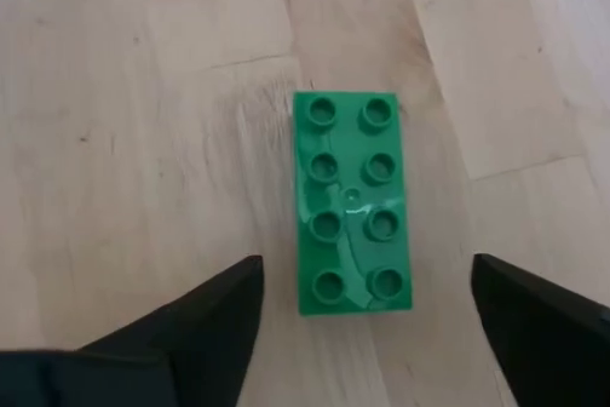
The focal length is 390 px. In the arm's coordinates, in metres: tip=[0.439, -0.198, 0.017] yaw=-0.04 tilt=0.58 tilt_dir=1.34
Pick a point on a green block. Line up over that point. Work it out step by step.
Green block: pixel (349, 166)
Going straight down, the gripper lands at: (366, 269)
Error right in the image ≈ -0.007 m
Error up in the image ≈ 0.026 m
Image right, in the arm's axes = (cos(yaw), sin(yaw)) = (cos(-0.04), sin(-0.04)) = (0.999, -0.040)
Image up, in the arm's axes = (-sin(yaw), cos(yaw)) = (0.040, 0.999)
Move = error right × image right + error up × image up = -0.007 × (0.999, -0.040) + 0.026 × (0.040, 0.999) = (-0.006, 0.026) m
New position = tip + move = (0.439, -0.198) + (-0.006, 0.026) = (0.433, -0.172) m
Distance to move = √((-0.006)² + 0.026²) = 0.027 m
Lined up to begin with (within 0.02 m)? 0.027 ≥ 0.02, so no
